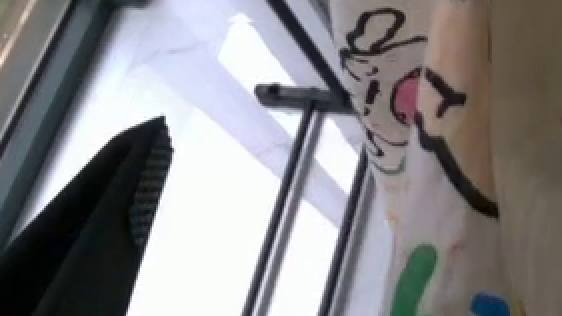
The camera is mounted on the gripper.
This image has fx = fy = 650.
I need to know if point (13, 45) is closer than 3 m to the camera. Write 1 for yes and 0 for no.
1
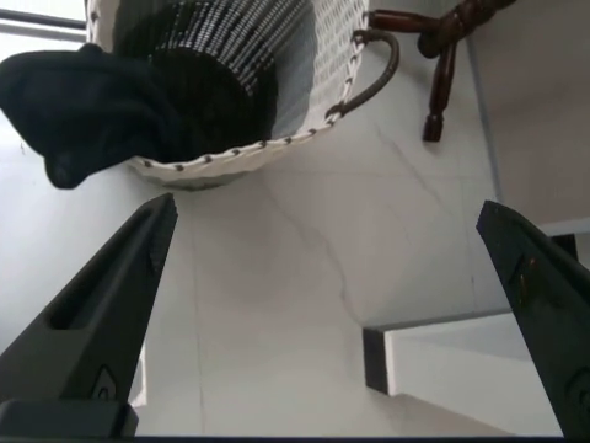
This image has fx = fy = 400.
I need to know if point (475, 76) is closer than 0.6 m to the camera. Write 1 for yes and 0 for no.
0
